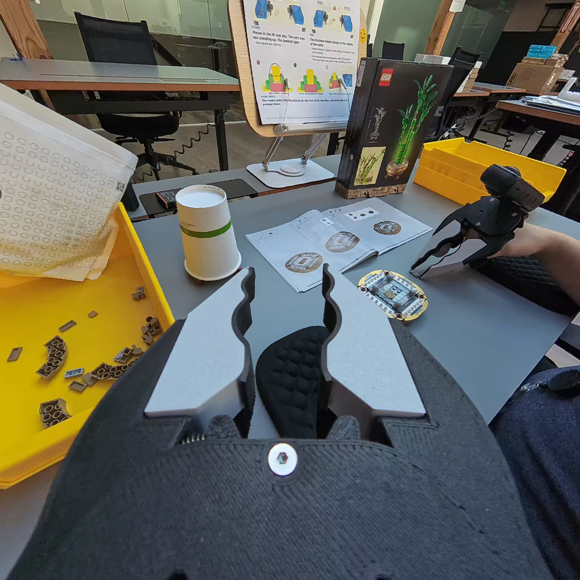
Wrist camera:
Q: The stand at <249, 72> and the paper bag at <53, 204>: which one is nearer to the camera?
A: paper bag
Q: How much farther from the viewer is the upturned paper cup at <207, 235> than the yellow tray at <139, 251>? [metres]
A: 0.050
Q: Based on this photo, what's the distance between the yellow tray at <139, 251> and the stand at <249, 72>? [metres]
A: 0.440
Q: For point <559, 485> and the yellow bin at <470, 163>, which is farther from the camera?
A: yellow bin at <470, 163>
Q: Pick the farther one: point <287, 40> or point <186, 221>.
A: point <287, 40>
Q: Distance of point <251, 146> from the lens? [metres]
A: 3.127
Q: Checking: how far is point <186, 485> from my camera right now? [metres]
A: 0.047
